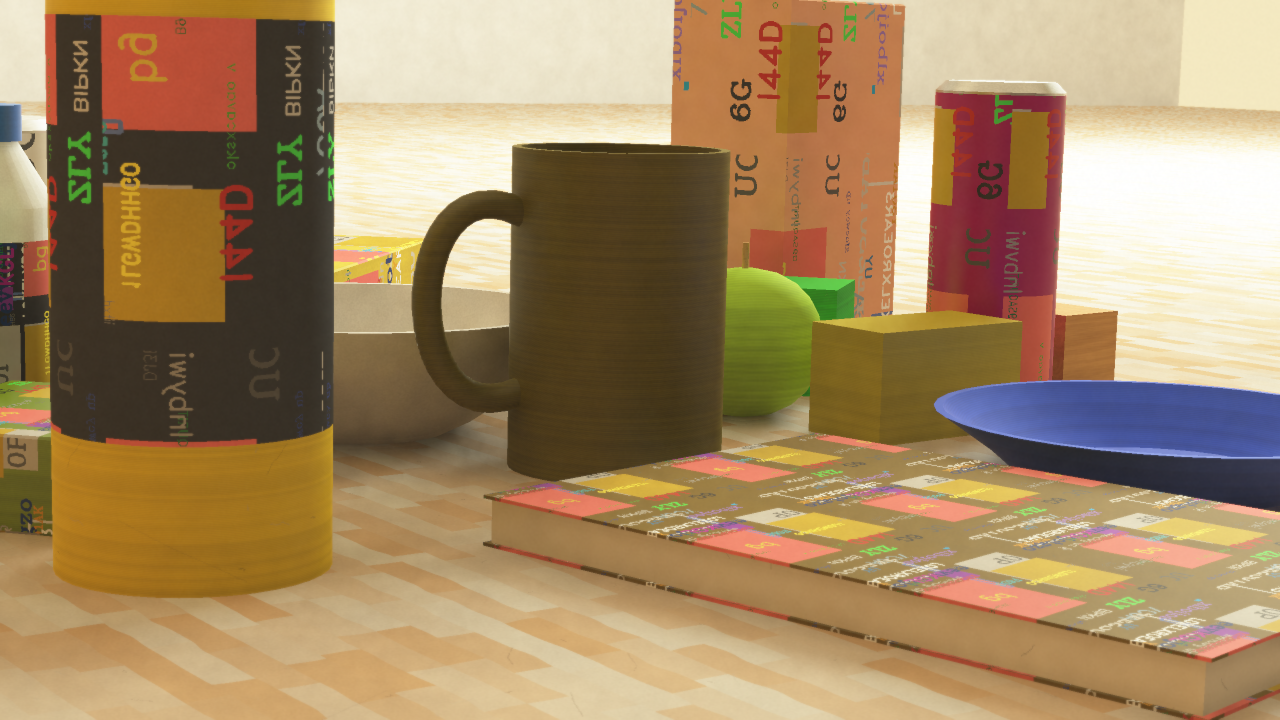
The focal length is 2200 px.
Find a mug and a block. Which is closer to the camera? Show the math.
Mug: pixel (597, 305), depth ≈ 72.3 cm
Block: pixel (904, 372), depth ≈ 81.8 cm
Comparison: 72.3 < 81.8
Closer to the camera: mug
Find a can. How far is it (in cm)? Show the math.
Position in the image: (998, 207)
Endpoints: (930, 226), (1059, 233)
Span in pixels = sqrt((1059 - 930)^2 + (233 - 226)^2) = 129 px
Physical span ≈ 5.2 cm
Distance from the camera = focal length * physical span / span in pixels = 2200 * 5.2 / 129 = 88.7 cm
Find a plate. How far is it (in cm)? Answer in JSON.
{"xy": [1133, 429], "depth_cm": 81.3}
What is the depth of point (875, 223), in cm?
103.5
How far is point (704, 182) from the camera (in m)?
0.729
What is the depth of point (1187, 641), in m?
0.499
